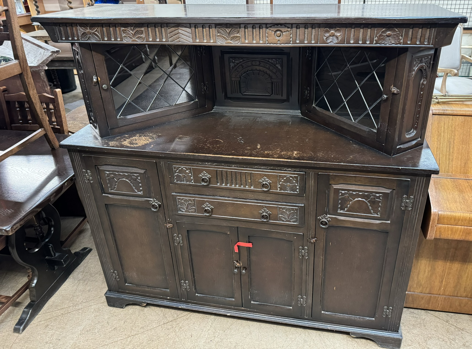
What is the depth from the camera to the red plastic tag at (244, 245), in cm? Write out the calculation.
Opposite edges: (234, 249), (251, 243)
Real span across the line of sight: about 10.0 cm
Span in pixels = sqrt((251 - 234)^2 + (249 - 243)^2) = 18 px
Focal length: about 380 px
Depth = focal length * real span / span in pixels = 380 * 10.0 / 18 = 211.1 cm
